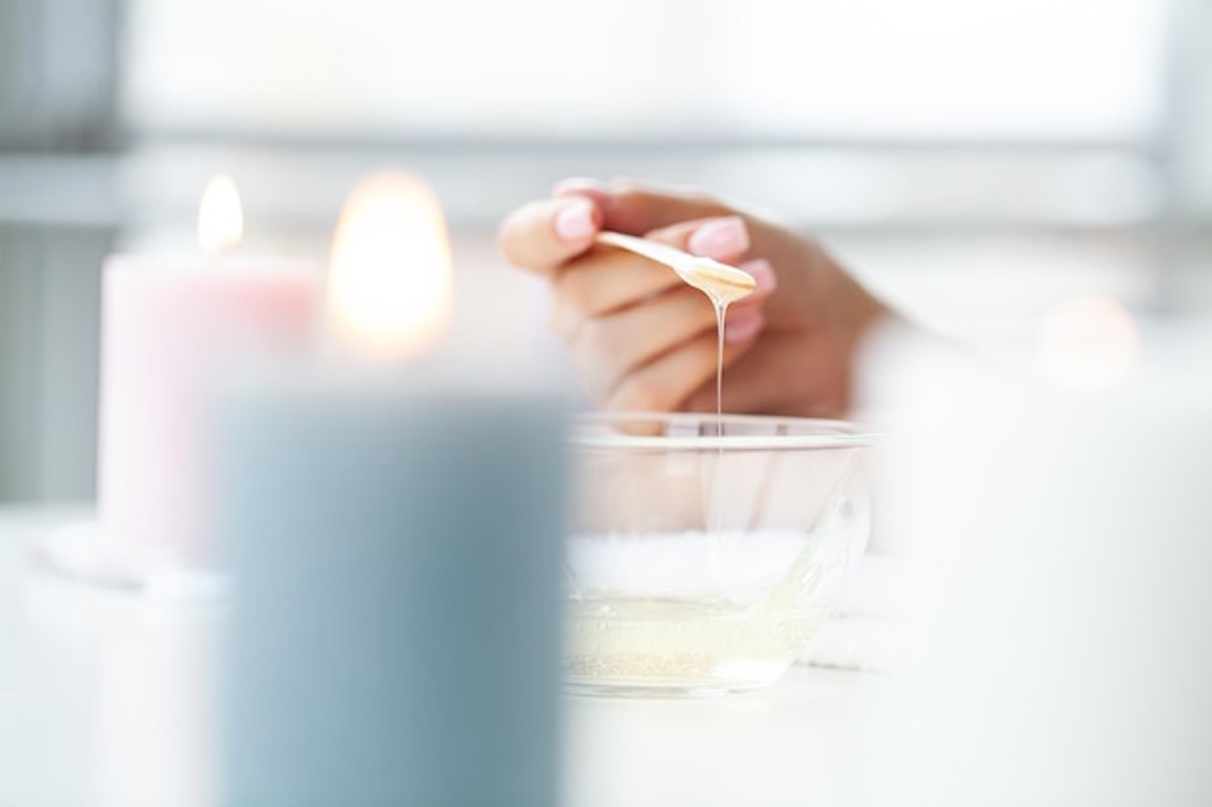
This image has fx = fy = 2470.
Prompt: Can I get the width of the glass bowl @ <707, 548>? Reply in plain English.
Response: In reality, the glass bowl @ <707, 548> is 10.0 centimetres wide.

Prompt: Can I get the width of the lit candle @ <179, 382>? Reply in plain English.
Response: In reality, the lit candle @ <179, 382> is 6.3 centimetres wide.

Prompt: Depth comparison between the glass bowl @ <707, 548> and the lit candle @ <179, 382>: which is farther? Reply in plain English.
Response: Of the glass bowl @ <707, 548> and the lit candle @ <179, 382>, the one farther from the camera is the lit candle.

